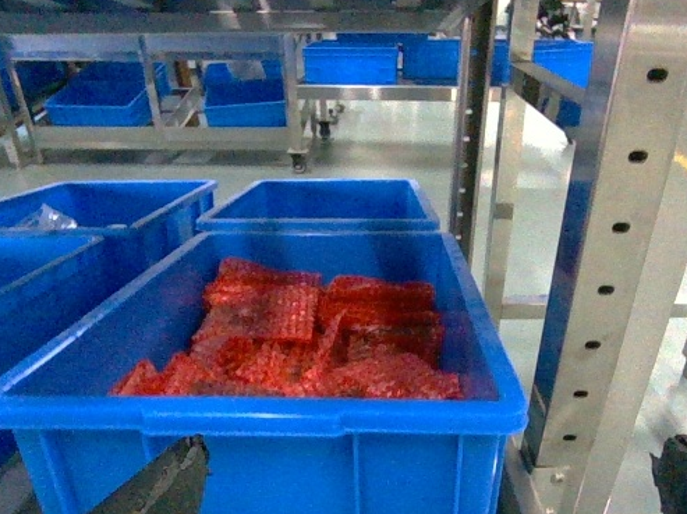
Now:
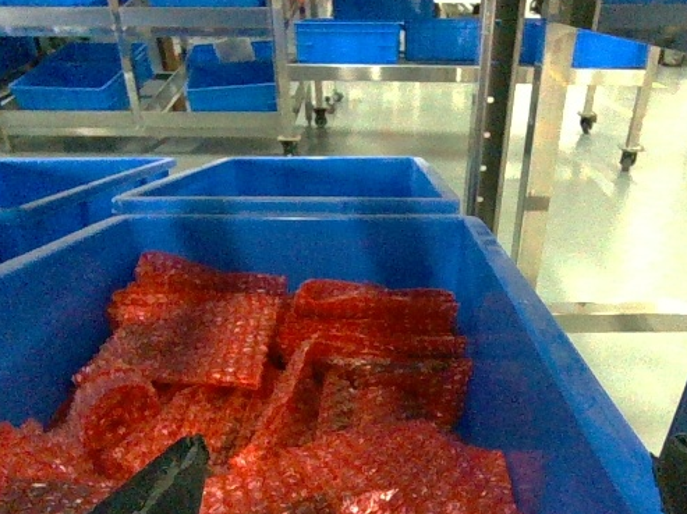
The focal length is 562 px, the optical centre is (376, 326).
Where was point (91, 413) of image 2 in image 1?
[218, 352]
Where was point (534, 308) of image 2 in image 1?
[473, 295]
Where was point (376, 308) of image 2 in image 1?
[382, 294]
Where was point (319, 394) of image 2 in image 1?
[347, 348]
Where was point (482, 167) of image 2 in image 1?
[461, 188]
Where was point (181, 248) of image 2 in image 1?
[247, 255]
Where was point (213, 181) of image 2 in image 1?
[253, 201]
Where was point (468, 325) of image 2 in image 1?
[442, 305]
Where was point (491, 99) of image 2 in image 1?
[466, 140]
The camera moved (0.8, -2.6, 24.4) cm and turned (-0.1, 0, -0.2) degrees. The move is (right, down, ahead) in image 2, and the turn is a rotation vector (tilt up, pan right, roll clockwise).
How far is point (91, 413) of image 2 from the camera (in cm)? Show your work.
Match in image 1: (218, 352)
Lens distortion: small
Without the rotation = (218, 352) rotated by (0.1, 0, 0.2) degrees = (218, 350)
Disparity in x = 218 − 91 = 127 px
Pixels from centre = 218 − 376 = -158 px
Depth = (focal length × move right − pixels from centre × move ahead) ÷ disparity = (562 × 0.8 − (-158) × 24.4) ÷ 127 = (449.6 − (-3855.2)) ÷ 127 = 4304.8 ÷ 127 = 33.9 cm
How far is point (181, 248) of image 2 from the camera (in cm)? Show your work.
Match in image 1: (247, 255)
Lens distortion: small
Without the rotation = (247, 255) rotated by (0.1, 0, 0.2) degrees = (247, 254)
Disparity in x = 247 − 181 = 66 px
Pixels from centre = 247 − 376 = -129 px
Depth = (focal length × move right − pixels from centre × move ahead) ÷ disparity = (562 × 0.8 − (-129) × 24.4) ÷ 66 = (449.6 − (-3147.6)) ÷ 66 = 3597.2 ÷ 66 = 54.5 cm
